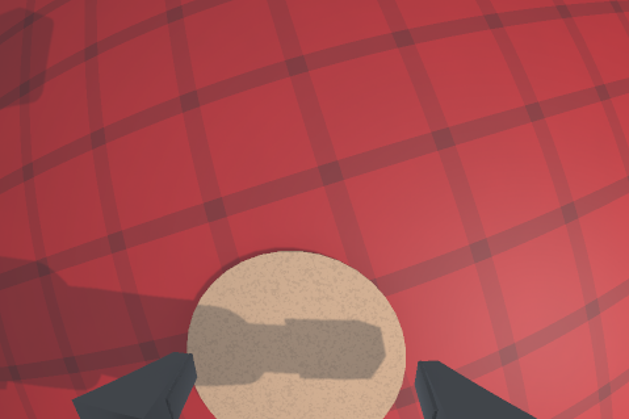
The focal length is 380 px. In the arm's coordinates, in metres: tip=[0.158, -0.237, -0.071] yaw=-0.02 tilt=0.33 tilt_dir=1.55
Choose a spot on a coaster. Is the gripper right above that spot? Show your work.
Coaster: pixel (296, 344)
Going straight down, the gripper lands at: (307, 355)
Error right in the image ≈ -0.005 m
Error up in the image ≈ 0.005 m
Image right, in the arm's axes = (cos(yaw), sin(yaw)) = (cos(-0.02), sin(-0.02)) = (1.000, -0.020)
Image up, in the arm's axes = (-sin(yaw), cos(yaw)) = (0.020, 1.000)
Move = error right × image right + error up × image up = -0.005 × (1.000, -0.020) + 0.005 × (0.020, 1.000) = (-0.005, 0.005) m
Goal = tip + move = (0.158, -0.237) + (-0.005, 0.005) = (0.153, -0.232) m
Distance to move = √((-0.005)² + 0.005²) = 0.007 m
Lined up (within 0.02 m)? 0.007 < 0.02, so yes
